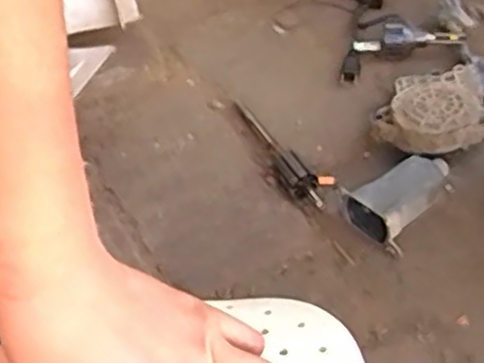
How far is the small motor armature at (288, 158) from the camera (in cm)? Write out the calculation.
Edge pixels: (232, 103), (335, 185)
Real size ≈ 10.3 cm
Size in pixels = sqrt((335 - 232)^2 + (185 - 103)^2) = 132 px
Focal length ≈ 730 px
Depth = focal length * real size / size in pixels = 730 * 10.3 / 132 = 57.0 cm
